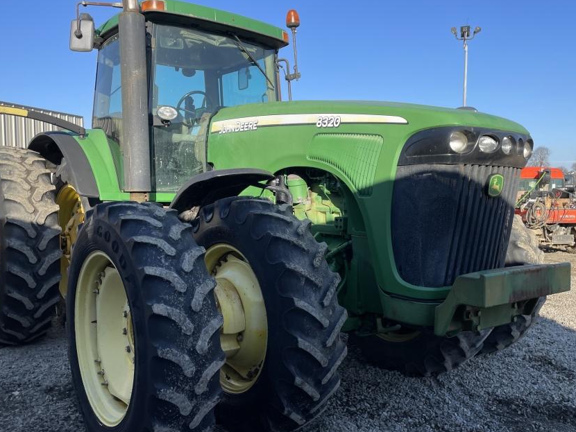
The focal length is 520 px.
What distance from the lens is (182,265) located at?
2.08m

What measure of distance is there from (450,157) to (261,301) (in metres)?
1.17

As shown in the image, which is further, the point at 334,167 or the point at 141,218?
the point at 334,167

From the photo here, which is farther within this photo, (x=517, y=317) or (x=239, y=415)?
(x=517, y=317)

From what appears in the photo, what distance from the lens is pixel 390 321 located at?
2.96m

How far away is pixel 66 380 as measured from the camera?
11.0 ft

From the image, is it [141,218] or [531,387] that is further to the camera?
[531,387]

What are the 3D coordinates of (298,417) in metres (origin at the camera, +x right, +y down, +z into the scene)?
(0.05, 0.90, 2.32)

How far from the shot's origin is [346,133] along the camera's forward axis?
290cm

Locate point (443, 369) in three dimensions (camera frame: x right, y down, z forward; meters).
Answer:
(0.98, 0.97, 3.30)

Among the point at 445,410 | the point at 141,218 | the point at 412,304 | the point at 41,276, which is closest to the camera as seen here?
the point at 141,218

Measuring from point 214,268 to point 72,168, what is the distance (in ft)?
5.23

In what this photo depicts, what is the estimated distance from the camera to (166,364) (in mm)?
1956

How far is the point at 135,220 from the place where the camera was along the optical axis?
221cm

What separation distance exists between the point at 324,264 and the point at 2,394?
2.24 metres

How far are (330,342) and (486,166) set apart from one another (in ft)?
4.10

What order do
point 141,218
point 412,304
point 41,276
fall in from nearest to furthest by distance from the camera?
point 141,218
point 412,304
point 41,276

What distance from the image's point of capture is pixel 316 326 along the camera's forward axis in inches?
88.8

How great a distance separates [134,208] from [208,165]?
49.8 inches

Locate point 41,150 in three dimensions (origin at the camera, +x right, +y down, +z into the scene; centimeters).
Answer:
(-223, -59, 470)

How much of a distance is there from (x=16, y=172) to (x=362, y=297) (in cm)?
290

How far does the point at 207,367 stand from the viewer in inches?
79.2

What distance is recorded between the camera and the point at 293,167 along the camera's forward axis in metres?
3.12
